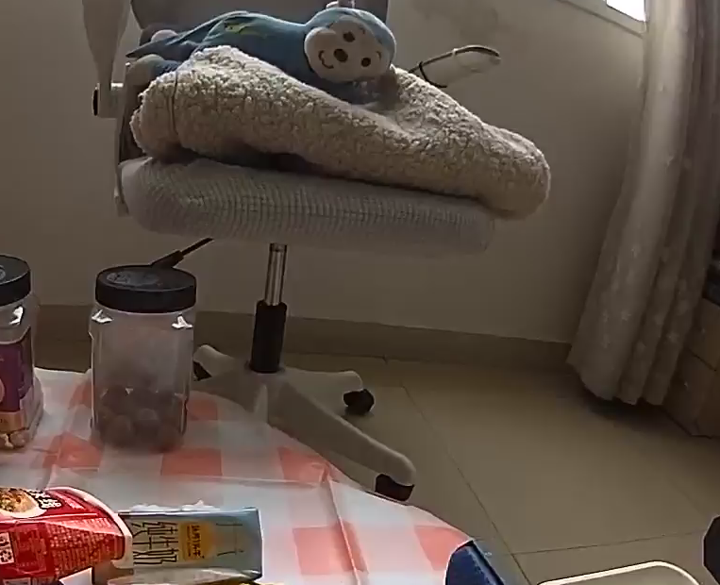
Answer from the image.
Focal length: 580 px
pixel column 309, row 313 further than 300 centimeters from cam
nope
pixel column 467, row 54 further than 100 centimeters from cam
nope
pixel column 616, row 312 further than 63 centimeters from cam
yep
